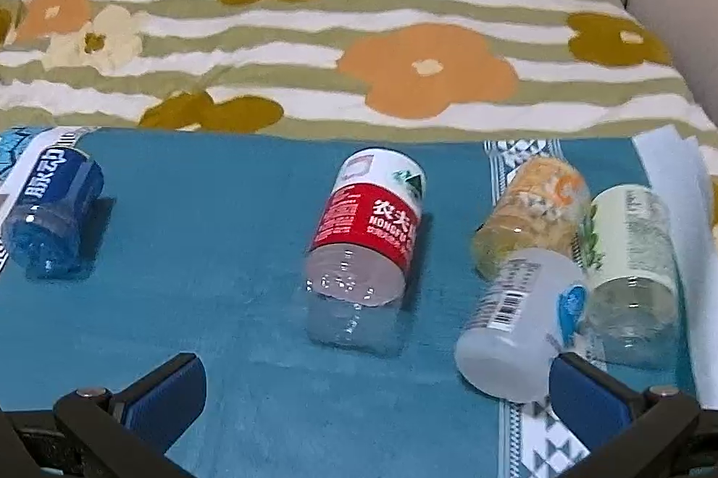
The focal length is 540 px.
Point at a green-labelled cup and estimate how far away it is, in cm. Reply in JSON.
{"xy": [629, 260], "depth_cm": 29.7}
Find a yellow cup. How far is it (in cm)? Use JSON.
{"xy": [532, 213], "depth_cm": 32.5}
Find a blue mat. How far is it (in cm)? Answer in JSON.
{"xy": [220, 256], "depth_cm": 37.8}
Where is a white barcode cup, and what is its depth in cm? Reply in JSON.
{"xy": [517, 325], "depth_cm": 27.0}
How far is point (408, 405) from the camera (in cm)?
30.4
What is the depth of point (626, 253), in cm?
30.1
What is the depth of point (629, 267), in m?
0.293
